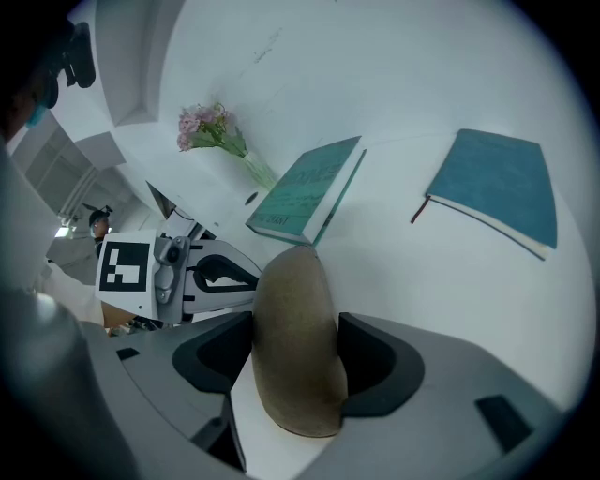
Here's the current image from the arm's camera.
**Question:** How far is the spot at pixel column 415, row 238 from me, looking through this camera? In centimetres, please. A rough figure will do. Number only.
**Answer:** 12

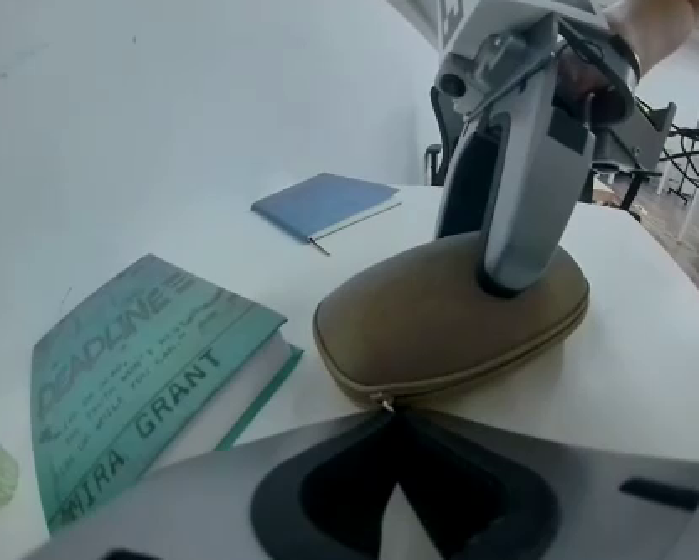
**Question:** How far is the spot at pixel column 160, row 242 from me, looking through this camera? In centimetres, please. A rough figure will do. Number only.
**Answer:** 29

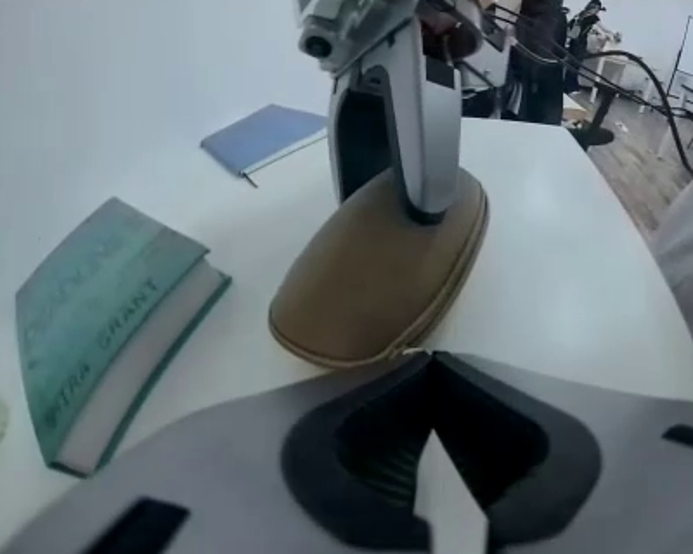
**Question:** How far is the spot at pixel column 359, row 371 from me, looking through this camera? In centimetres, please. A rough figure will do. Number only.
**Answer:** 11

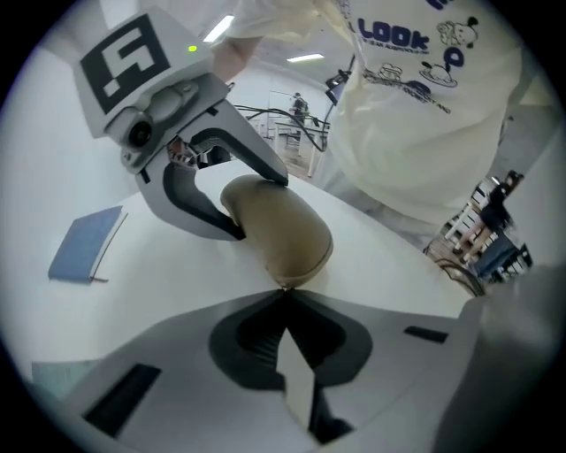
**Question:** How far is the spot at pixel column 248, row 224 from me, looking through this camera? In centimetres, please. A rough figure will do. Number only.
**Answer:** 11

